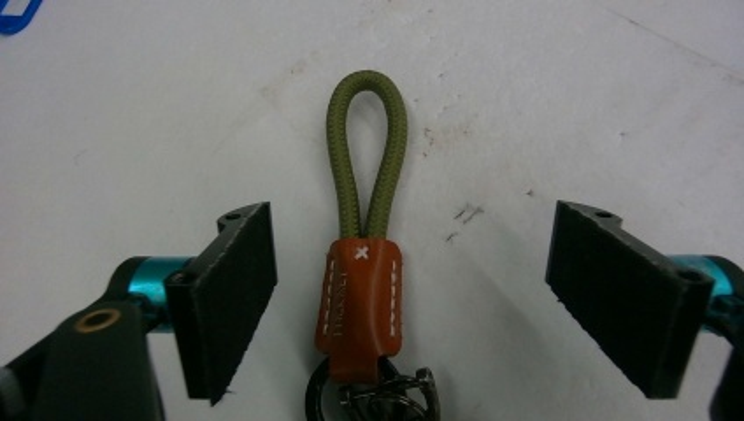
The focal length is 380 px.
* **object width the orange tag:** 0.9 inches
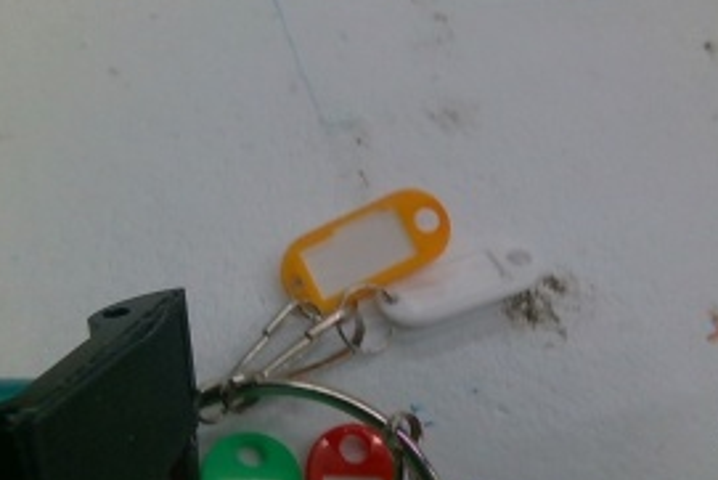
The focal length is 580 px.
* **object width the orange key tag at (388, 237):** 0.9 inches
